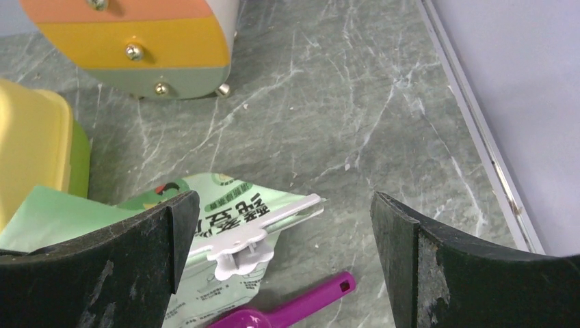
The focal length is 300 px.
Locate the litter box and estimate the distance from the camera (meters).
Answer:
[35,137], 0.358 meters

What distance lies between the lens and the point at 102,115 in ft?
1.65

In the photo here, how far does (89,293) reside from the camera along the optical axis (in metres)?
0.07

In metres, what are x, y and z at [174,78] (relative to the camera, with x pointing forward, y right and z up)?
(0.430, -0.176, 0.123)

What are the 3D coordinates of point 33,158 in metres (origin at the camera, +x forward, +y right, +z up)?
(0.347, -0.310, 0.005)

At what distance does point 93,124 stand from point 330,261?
0.45m

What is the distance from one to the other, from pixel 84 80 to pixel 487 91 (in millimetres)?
702

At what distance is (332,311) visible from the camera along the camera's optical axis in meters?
0.36

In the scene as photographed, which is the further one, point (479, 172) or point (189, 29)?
point (479, 172)

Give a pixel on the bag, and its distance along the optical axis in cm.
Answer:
(206, 280), 29.8 cm

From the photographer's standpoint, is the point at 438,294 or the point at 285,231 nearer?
the point at 438,294

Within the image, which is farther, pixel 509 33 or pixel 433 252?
pixel 509 33

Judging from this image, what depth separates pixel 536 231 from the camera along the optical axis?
16.14 inches

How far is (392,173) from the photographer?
0.43m

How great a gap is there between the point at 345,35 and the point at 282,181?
0.30 meters

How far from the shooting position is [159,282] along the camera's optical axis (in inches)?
4.28

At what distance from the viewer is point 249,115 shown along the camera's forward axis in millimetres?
486

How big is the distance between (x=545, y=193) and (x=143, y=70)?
580 mm

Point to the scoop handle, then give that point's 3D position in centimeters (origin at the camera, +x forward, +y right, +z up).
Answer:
(321, 294), at (34.5, 3.1, -15.5)

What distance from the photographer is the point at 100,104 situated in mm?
514
